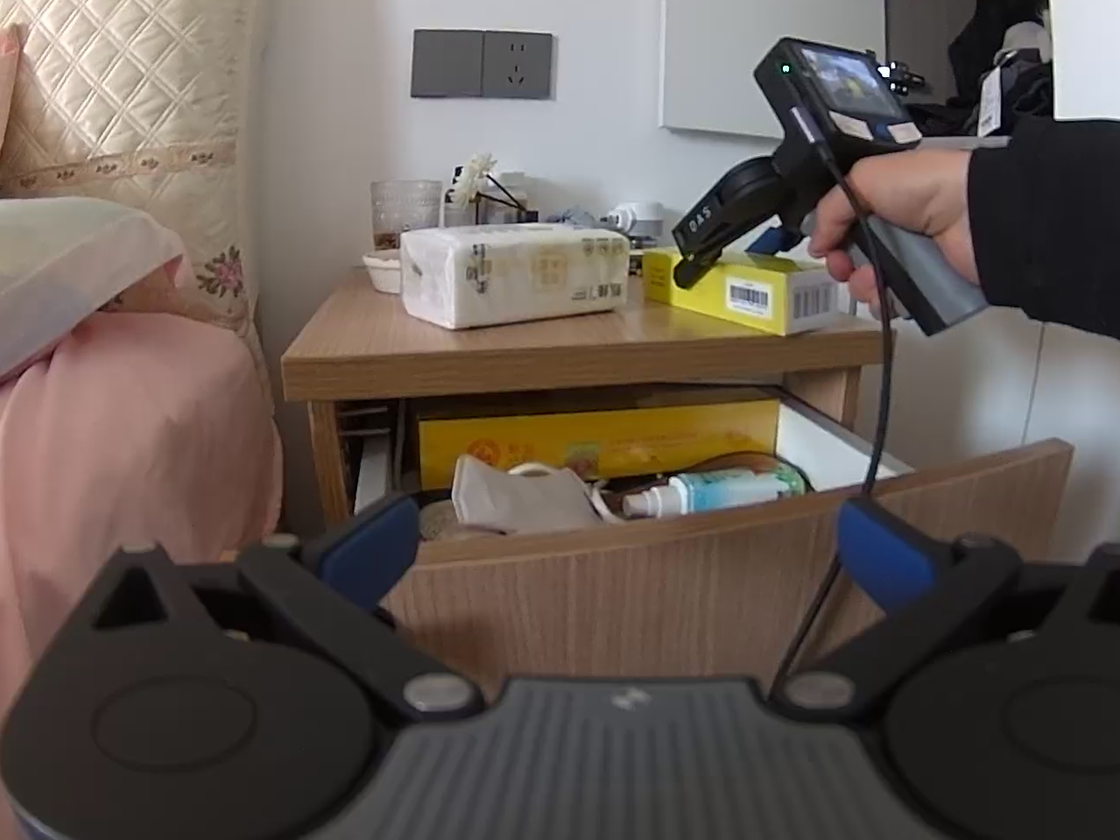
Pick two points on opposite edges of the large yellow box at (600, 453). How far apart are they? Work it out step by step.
Physical span ≈ 4.8 cm
Edges: (597, 410), (602, 478)
Span in pixels = √((602 - 597)² + (478 - 410)²) = 68 px
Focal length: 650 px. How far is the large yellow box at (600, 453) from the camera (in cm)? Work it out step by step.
Depth = focal length × physical span / span in pixels = 650 × 4.8 / 68 = 45.9 cm
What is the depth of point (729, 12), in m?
0.77
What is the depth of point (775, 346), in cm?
40.6
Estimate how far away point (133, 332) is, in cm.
41.0
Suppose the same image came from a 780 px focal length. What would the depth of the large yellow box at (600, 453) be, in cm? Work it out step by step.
Depth = focal length × physical span / span in pixels = 780 × 4.8 / 68 = 55.1 cm
